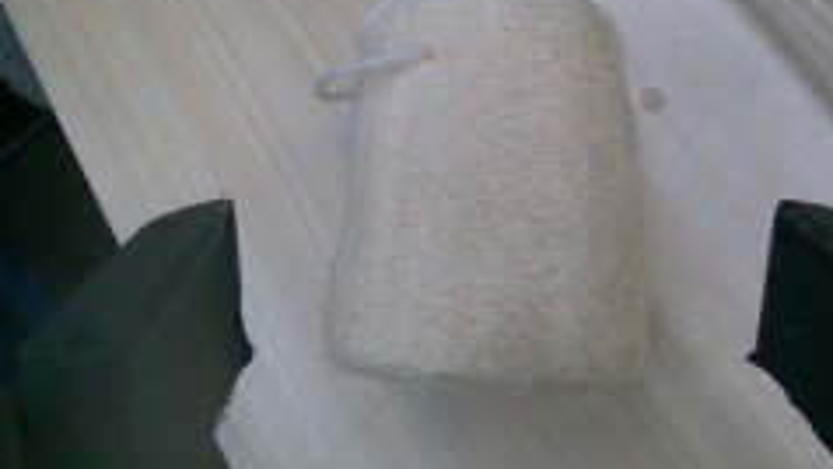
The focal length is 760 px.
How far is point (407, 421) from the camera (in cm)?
19.9
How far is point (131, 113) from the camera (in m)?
0.243
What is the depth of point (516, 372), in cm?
13.0
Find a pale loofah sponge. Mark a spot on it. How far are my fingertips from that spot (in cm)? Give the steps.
Where the fingertips would meet: at (493, 243), depth ~ 11.2 cm
Pale loofah sponge: at (488, 285), depth ~ 13.2 cm
Forward = object depth - fingertip depth = 13.2 - 11.2 = 2.0 cm
Right of the fingertips ~ 0.1 cm
Down from the fingertips ~ 0.9 cm
Straight-line distance = sqrt(forward**2 + right**2 + down**2) = sqrt(2.0**2 + 0.1**2 + 0.9**2) = 2.2 cm
